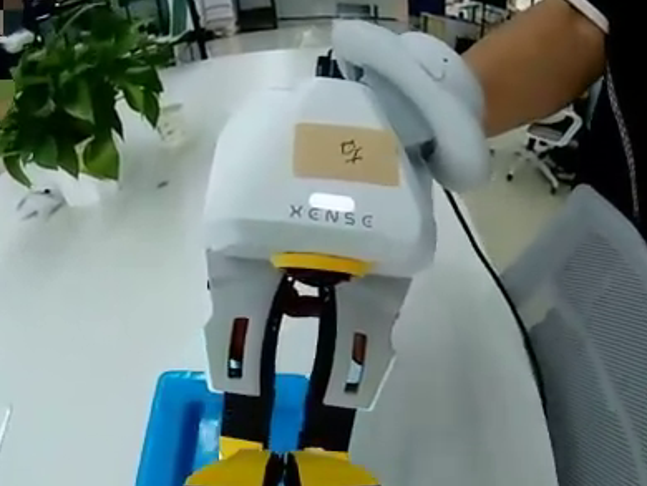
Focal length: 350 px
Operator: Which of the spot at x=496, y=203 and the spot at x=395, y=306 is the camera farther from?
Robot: spot at x=496, y=203
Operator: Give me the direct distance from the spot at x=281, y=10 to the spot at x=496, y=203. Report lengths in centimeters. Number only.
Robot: 501.1
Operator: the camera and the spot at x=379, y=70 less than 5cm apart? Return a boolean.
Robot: False
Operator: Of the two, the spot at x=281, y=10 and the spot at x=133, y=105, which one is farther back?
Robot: spot at x=281, y=10
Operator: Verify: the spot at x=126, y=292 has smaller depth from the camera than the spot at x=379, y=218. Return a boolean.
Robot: False
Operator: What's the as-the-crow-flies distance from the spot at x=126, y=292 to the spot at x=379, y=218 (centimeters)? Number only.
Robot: 39.4
